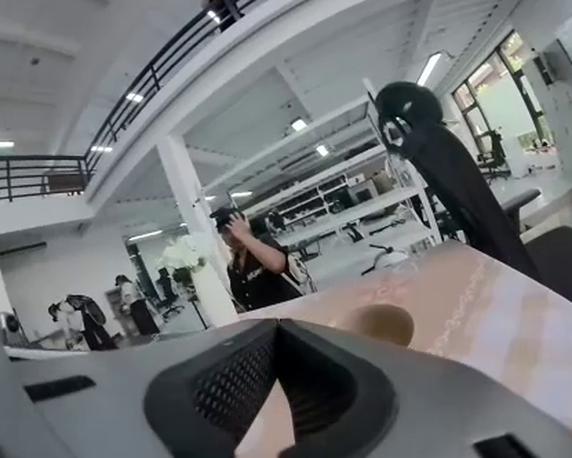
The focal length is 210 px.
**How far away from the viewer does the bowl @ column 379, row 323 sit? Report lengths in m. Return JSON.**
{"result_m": 0.23}

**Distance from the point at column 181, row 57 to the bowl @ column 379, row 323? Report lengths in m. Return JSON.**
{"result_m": 3.22}

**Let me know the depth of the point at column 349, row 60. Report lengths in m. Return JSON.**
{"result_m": 2.36}

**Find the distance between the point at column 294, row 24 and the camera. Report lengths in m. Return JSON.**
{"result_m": 1.36}

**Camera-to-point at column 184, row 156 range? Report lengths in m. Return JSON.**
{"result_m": 2.18}

